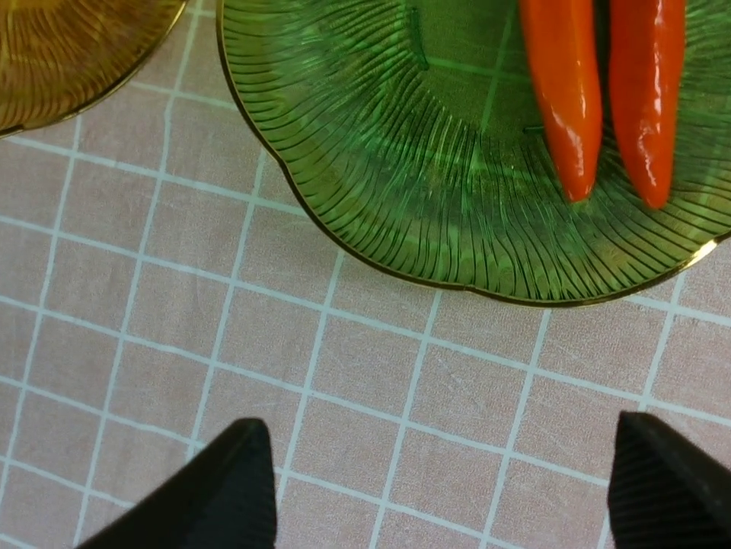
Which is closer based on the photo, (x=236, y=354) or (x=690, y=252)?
(x=690, y=252)

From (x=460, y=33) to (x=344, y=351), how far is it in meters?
0.15

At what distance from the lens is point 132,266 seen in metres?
0.34

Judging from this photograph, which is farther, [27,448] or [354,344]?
[27,448]

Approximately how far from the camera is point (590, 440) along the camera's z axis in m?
0.29

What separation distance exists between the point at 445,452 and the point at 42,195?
23.2 cm

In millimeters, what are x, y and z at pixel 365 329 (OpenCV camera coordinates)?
(0, 25, 316)

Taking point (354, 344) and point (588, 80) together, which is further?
point (354, 344)

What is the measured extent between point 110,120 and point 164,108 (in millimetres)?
28

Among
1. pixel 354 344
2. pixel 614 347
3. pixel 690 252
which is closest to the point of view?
pixel 690 252

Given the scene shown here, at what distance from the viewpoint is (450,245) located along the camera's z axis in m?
0.29

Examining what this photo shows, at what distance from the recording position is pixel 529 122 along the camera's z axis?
29.6 cm

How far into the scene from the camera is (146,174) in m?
0.34

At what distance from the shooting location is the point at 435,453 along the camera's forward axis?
0.31 metres

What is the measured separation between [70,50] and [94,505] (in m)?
0.22

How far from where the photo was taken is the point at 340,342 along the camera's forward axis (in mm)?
319

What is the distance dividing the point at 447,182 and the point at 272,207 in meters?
0.08

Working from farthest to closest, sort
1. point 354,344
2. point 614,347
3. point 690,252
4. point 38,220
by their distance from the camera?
point 38,220 → point 354,344 → point 614,347 → point 690,252

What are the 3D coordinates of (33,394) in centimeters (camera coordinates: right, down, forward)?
(-16.5, 6.0, 35.9)

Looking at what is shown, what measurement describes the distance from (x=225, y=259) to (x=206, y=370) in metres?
0.05

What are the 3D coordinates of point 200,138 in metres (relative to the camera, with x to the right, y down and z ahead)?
(-0.077, -0.064, 0.334)

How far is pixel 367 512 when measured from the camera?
1.045 feet

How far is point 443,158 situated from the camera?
0.30 meters
